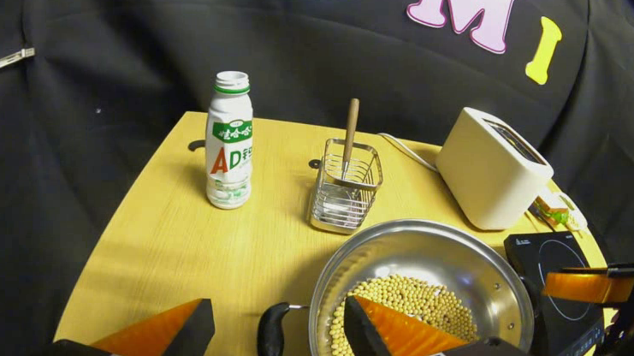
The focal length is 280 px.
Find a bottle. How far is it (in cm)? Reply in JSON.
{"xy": [231, 105], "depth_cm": 28.3}
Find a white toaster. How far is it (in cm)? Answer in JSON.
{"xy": [494, 169], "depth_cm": 36.6}
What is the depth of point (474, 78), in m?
0.614
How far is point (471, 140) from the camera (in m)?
0.433
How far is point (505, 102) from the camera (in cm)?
66.4
